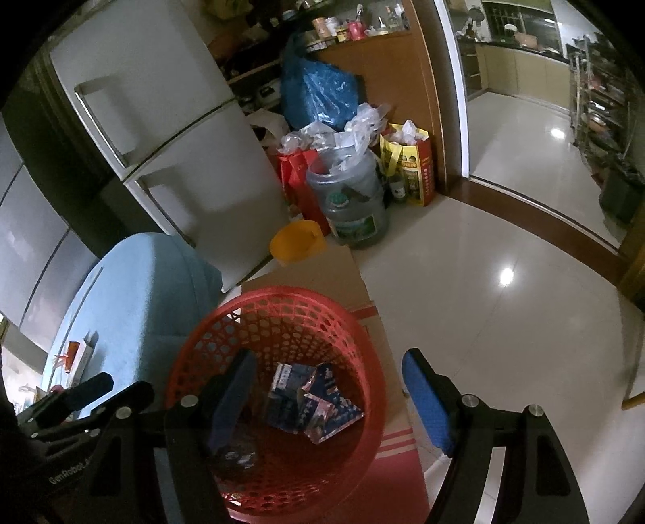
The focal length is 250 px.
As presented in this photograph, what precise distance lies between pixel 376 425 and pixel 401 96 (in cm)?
111.4

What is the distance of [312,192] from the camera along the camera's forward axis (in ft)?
3.165

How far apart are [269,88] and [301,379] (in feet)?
4.409

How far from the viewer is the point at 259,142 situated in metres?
0.871

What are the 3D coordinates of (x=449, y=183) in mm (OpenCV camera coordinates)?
(598, -487, 1023)

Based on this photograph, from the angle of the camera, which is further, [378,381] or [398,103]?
[398,103]

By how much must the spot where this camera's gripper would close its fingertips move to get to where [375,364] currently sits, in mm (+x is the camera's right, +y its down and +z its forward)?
(39, 27, 58)

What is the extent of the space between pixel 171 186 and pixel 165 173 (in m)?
0.059

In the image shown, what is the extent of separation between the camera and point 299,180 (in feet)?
3.080

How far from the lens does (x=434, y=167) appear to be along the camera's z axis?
95.6cm

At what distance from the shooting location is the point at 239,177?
863mm

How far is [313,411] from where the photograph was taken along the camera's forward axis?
0.884 ft

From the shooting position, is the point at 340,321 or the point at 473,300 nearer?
the point at 340,321

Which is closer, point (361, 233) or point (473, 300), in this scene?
point (473, 300)

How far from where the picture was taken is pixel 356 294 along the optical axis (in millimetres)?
384

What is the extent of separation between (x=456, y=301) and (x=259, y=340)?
69.2 cm

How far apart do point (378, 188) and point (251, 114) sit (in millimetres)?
743

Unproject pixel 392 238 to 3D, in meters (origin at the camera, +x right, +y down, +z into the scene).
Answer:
(0.276, -0.194, 1.002)

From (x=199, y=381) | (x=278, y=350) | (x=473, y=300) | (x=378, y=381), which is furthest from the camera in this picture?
(x=473, y=300)

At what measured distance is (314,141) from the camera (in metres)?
0.904

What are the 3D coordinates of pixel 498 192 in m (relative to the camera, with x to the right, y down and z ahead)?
(0.864, -0.459, 0.962)

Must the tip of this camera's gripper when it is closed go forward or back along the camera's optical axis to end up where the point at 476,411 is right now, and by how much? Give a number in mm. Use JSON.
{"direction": "back", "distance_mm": 66}

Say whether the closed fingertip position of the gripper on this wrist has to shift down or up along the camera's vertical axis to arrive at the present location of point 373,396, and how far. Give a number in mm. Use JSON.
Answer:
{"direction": "down", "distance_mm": 49}

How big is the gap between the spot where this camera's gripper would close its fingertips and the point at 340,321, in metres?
0.097

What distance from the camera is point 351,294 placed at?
15.21 inches

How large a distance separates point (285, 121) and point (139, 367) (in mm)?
1238

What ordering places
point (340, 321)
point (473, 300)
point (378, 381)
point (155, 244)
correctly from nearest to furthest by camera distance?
point (378, 381) → point (340, 321) → point (155, 244) → point (473, 300)
